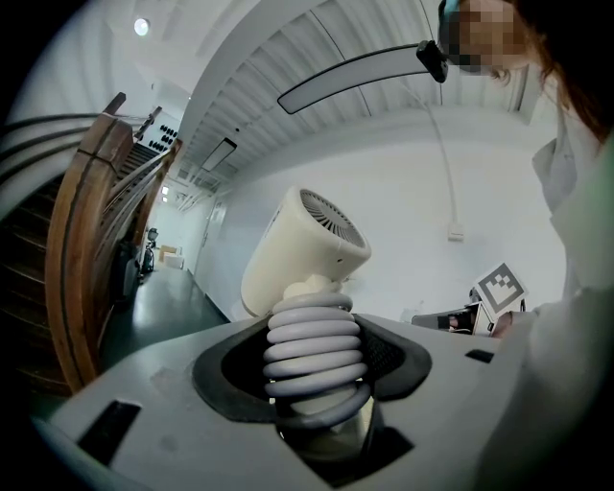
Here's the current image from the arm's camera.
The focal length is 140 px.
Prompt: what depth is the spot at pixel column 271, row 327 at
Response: 3.4 inches.

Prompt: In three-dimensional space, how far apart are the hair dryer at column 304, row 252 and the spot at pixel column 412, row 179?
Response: 42.3 inches.

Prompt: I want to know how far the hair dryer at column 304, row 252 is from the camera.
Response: 3.6 inches.

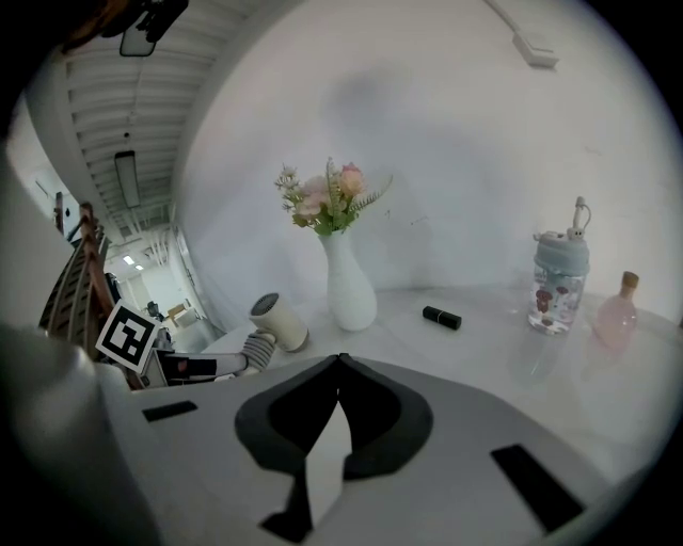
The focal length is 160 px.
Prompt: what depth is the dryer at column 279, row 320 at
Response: 10.1 inches.

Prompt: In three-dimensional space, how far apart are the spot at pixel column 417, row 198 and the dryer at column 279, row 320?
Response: 15.5 inches.

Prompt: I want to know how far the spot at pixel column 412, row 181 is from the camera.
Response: 13.0 inches.

